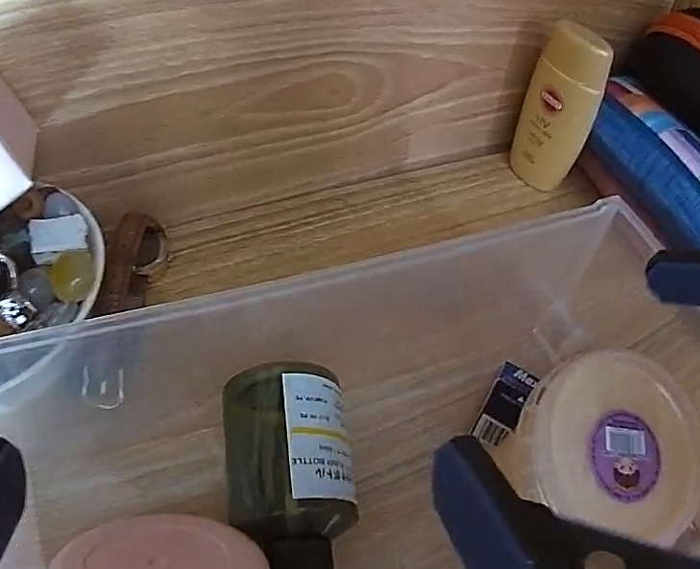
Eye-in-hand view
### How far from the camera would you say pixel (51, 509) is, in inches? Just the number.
7.2

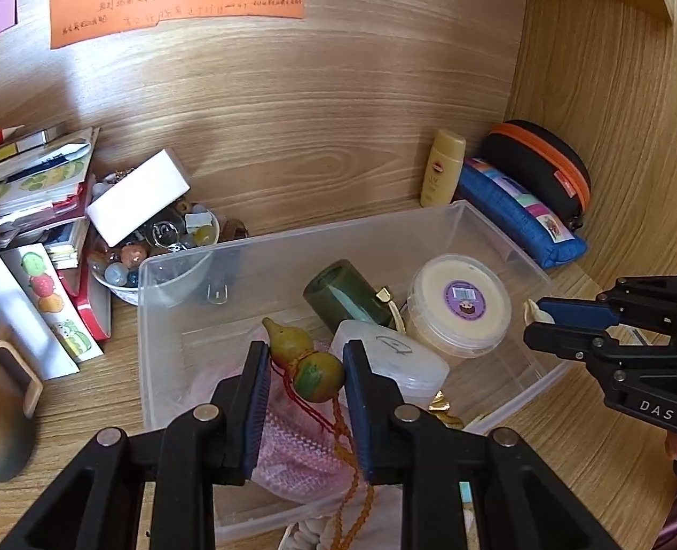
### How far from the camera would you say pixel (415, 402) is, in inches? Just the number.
5.9

